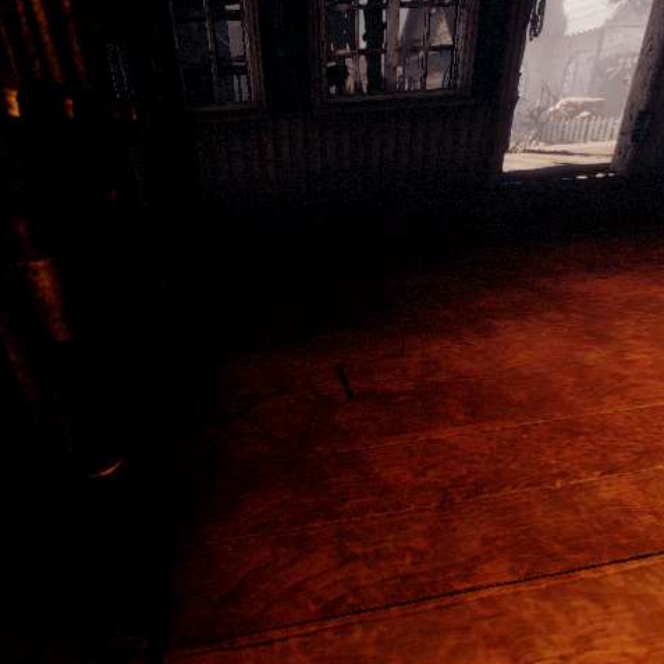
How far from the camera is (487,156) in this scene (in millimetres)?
5037

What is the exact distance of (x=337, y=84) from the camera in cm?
486

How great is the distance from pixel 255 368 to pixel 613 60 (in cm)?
3433

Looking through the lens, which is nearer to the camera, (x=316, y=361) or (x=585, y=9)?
(x=316, y=361)

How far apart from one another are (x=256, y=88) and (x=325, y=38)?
75cm

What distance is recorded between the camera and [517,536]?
3.11 ft

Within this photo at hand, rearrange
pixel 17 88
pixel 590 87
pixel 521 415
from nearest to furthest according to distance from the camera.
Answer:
pixel 17 88 → pixel 521 415 → pixel 590 87

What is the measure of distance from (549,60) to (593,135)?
1522 cm

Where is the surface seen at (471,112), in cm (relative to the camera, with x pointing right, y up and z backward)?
(136, 217, -482)

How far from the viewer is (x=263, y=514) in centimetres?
100

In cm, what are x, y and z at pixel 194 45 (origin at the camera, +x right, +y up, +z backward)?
(-477, 962, -1566)

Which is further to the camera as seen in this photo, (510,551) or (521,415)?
(521,415)

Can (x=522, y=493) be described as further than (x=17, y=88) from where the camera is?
Yes

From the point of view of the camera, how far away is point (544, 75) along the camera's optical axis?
31.5 meters

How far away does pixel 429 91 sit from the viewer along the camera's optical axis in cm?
467

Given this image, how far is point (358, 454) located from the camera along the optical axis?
1.19m

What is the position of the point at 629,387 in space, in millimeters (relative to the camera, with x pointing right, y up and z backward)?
(927, -186, -1476)

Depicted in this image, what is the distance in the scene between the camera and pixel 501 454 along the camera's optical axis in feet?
3.90

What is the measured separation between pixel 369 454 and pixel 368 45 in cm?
823

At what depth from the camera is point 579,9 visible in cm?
2880

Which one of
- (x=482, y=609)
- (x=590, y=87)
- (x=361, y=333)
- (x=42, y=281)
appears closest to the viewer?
(x=42, y=281)

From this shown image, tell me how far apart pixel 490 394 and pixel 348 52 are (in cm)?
405

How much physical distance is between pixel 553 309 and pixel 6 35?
6.70 feet
